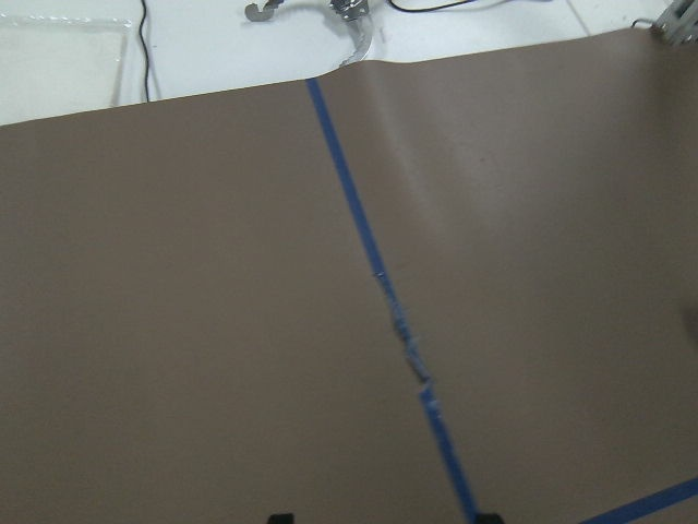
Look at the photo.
Q: Please report the distance between the lens and point column 669, row 254. Round it.
A: ~42 centimeters
Q: Now determine: point column 115, row 233 or point column 611, row 88, which is farther from the camera?
A: point column 611, row 88
Q: Need depth of point column 95, row 103 from the camera. Round it.
A: ~53 centimeters
Q: Depth estimate for point column 633, row 338, please. Round it.
A: ~39 centimeters
